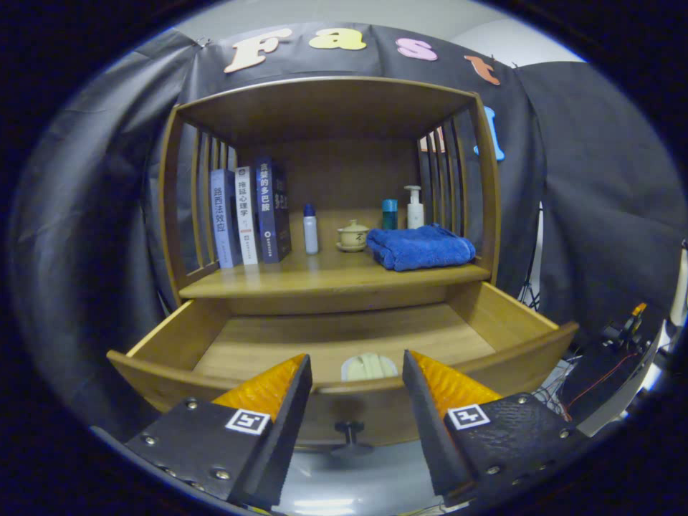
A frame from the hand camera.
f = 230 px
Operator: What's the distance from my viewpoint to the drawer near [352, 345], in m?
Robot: 0.370 m
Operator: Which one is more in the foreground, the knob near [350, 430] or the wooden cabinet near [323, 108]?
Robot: the knob
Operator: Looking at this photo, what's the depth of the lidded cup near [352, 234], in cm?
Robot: 57.4 cm
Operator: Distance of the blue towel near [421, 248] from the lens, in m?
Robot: 0.385 m
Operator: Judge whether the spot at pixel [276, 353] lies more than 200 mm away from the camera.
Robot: yes
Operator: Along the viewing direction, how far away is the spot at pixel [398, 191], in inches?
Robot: 26.1 in
